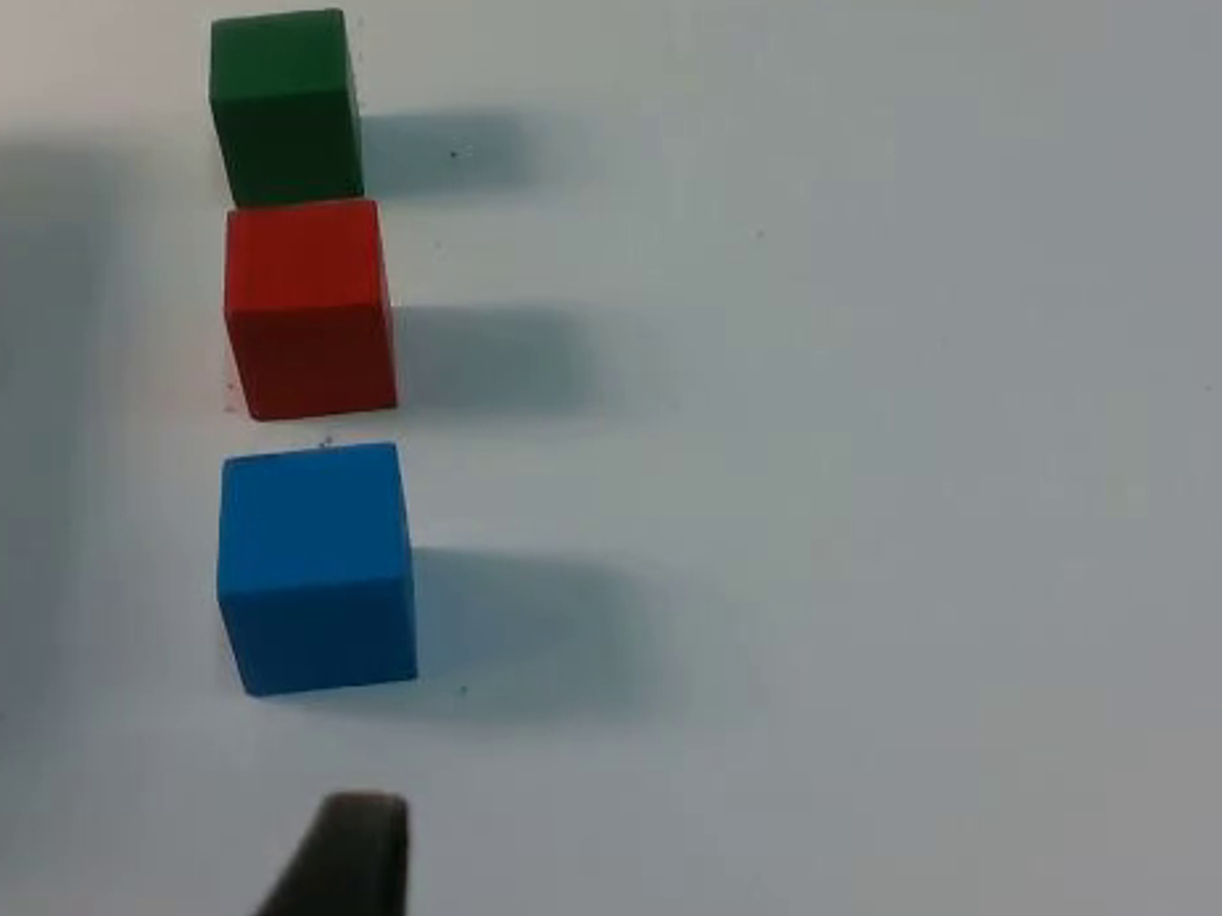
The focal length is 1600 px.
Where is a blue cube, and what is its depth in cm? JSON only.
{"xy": [318, 566], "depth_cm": 41.4}
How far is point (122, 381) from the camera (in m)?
0.528
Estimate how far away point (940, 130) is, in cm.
58.2
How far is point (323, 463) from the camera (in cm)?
43.4
